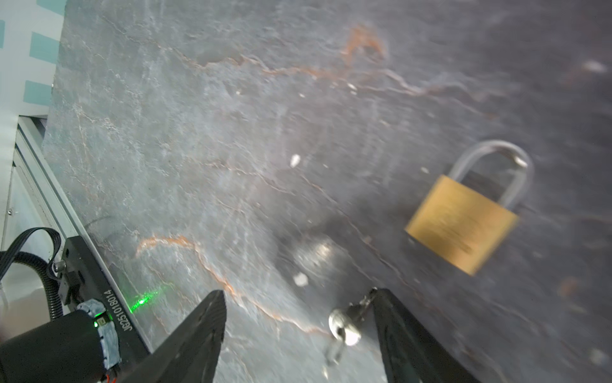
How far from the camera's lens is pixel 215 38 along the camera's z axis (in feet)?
0.435

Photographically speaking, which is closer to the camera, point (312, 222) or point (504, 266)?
point (504, 266)

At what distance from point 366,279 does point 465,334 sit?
0.040 meters

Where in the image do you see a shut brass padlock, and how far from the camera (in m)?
[461, 221], 0.074 m

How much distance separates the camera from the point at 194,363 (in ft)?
0.234

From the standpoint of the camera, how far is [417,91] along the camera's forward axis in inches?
3.43

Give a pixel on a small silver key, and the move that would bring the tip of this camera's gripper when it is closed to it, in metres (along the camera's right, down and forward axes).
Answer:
(342, 326), offset (0.022, 0.016, 0.013)

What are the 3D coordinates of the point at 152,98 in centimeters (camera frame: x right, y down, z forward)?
(-11.3, -6.1, 16.4)

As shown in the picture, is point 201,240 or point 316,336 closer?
point 316,336

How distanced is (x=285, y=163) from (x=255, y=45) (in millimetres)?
65

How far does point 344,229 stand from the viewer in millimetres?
104

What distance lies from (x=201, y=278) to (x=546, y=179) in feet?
0.601

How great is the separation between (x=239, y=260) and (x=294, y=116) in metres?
0.088

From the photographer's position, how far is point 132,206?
0.606 ft

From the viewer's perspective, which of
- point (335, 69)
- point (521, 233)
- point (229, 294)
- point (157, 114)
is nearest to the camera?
point (521, 233)

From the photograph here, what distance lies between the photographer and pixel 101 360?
0.573 ft

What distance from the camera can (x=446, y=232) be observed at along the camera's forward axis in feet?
0.251

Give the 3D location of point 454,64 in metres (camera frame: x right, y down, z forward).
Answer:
(0.058, -0.042, 0.081)

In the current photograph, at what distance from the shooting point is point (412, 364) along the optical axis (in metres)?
0.066
